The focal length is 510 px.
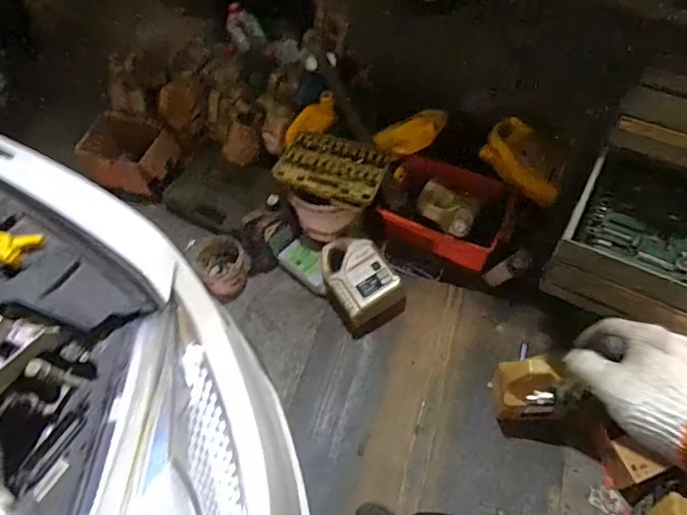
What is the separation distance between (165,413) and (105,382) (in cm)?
9.6

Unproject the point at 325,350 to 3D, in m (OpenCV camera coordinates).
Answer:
(-0.050, 0.289, 1.606)

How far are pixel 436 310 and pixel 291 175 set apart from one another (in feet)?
2.05

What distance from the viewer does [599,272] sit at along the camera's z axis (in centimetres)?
109.4

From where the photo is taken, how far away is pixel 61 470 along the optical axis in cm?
56.7

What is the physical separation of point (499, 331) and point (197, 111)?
55.53 inches

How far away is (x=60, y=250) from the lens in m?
0.73

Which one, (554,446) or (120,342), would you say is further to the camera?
(554,446)

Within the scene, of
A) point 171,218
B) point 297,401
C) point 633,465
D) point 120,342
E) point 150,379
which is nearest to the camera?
point 150,379

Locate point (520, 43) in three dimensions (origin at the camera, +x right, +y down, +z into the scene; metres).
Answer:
(0.525, -0.631, 1.462)

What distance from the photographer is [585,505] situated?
50.91 inches

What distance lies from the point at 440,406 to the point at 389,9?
124.7 cm

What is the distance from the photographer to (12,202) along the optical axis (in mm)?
807

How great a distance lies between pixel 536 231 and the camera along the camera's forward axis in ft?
5.00

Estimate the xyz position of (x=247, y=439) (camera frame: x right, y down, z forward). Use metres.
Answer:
(-0.120, 0.231, 0.659)

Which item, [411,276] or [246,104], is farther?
[246,104]

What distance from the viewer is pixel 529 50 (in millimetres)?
1455

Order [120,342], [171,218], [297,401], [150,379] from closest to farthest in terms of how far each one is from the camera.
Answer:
[150,379] → [120,342] → [297,401] → [171,218]

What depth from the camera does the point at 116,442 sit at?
1.853 ft

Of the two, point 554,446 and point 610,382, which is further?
point 554,446

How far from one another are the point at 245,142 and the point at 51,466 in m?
1.51

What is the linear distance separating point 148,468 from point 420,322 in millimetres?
1151

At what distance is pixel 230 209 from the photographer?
74.22 inches
